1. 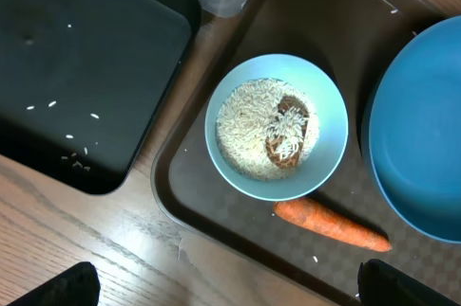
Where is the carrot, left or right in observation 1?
Right.
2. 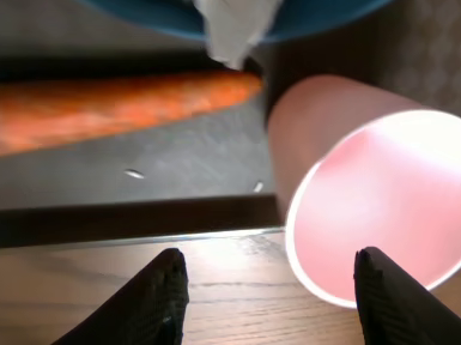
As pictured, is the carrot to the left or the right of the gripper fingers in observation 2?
Left.
